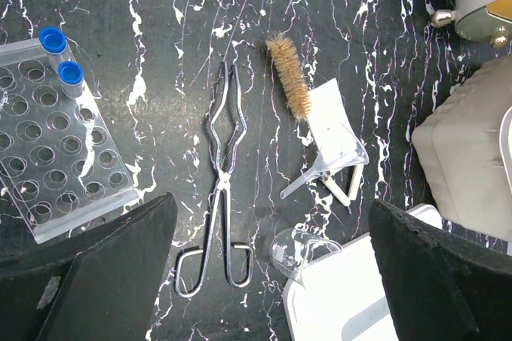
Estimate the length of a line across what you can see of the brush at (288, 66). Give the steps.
Real size ≈ 9.3 cm
Endpoints: (277, 34), (306, 117)
Size in pixels = √((306 - 277)² + (117 - 34)²) = 88 px
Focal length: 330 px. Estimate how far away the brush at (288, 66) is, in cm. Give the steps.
Distance = focal length · real size / size in pixels = 330 · 9.3 / 88 = 34.9 cm
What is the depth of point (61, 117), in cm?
25.7
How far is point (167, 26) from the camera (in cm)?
29.6
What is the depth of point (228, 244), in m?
0.336
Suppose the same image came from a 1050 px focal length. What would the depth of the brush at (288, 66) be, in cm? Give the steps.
Distance = focal length · real size / size in pixels = 1050 · 9.3 / 88 = 111.0 cm
